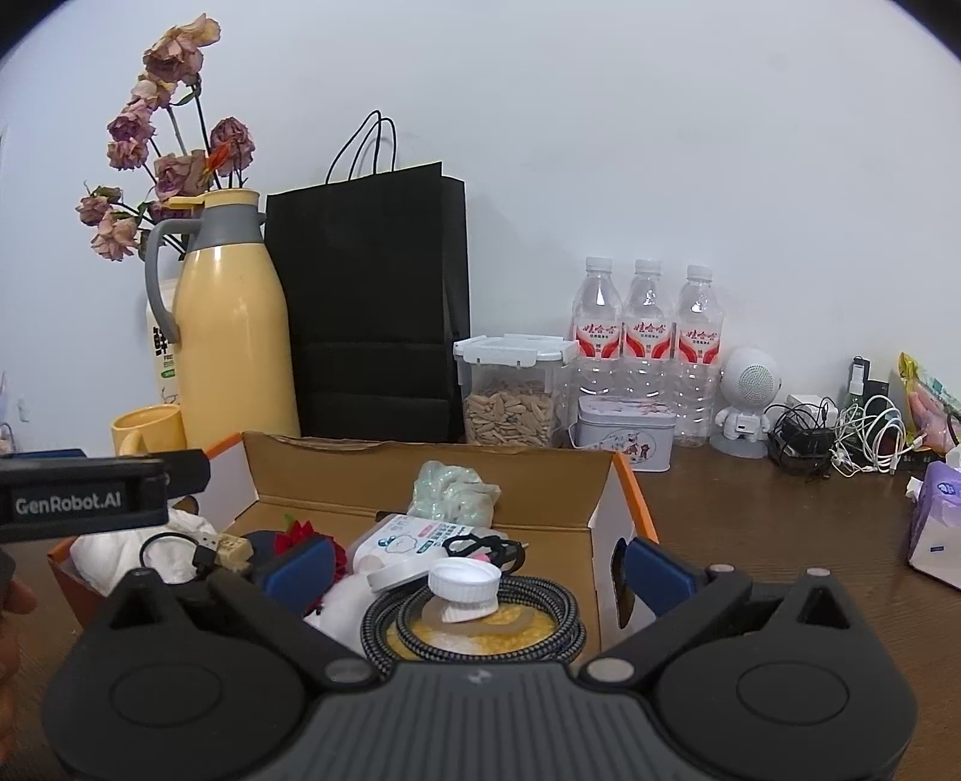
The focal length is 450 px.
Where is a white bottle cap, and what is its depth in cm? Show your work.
Location: (468, 584)
Endpoints: (430, 590), (498, 590)
Size in pixels = 498 - 430 = 68 px
True size ≈ 2.8 cm
Distance from the camera = focal length × true size / size in pixels = 450 × 2.8 / 68 = 18.5 cm
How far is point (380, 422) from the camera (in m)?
0.527
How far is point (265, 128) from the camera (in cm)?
53.2
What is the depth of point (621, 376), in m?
0.516
